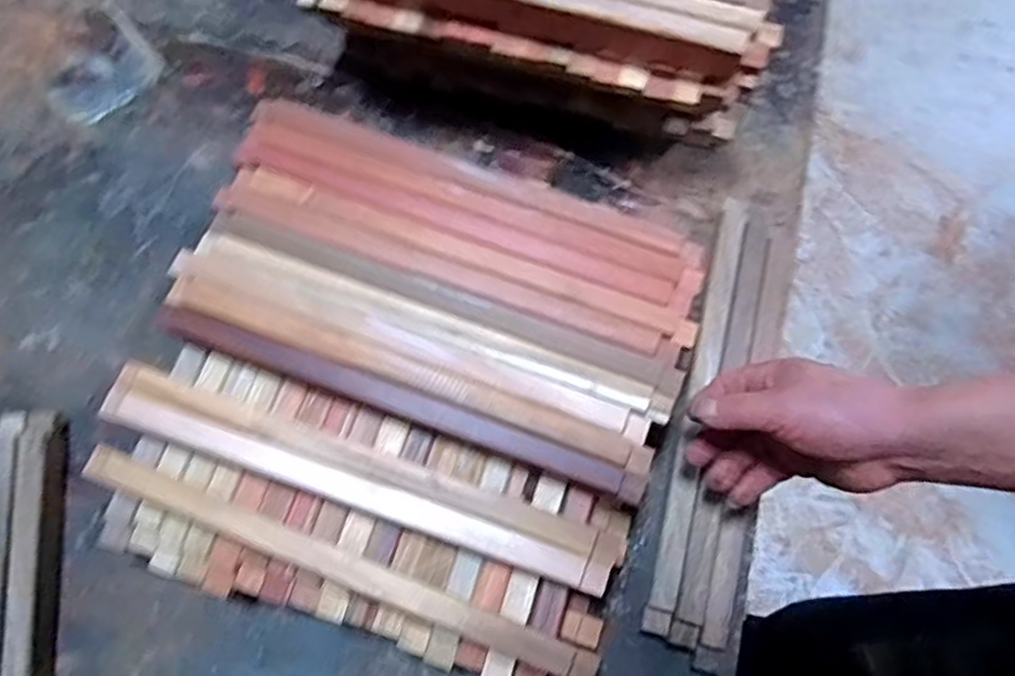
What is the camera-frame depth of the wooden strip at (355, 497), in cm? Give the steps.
Edges: (113, 390), (610, 568)
Actual span across the view ≈ 35.1 cm
Apparent span = √((610 - 113)² + (568 - 390)²) = 528 px
Focal length ≈ 700 px
Distance from the camera = focal length · actual span / apparent span = 700 · 35.1 / 528 = 46.5 cm
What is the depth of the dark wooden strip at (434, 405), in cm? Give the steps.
Edges: (162, 311), (645, 491)
Actual span across the view ≈ 35.8 cm
Apparent span = √((645 - 162)² + (491 - 311)²) = 515 px
Distance from the camera = focal length · actual span / apparent span = 700 · 35.8 / 515 = 48.7 cm
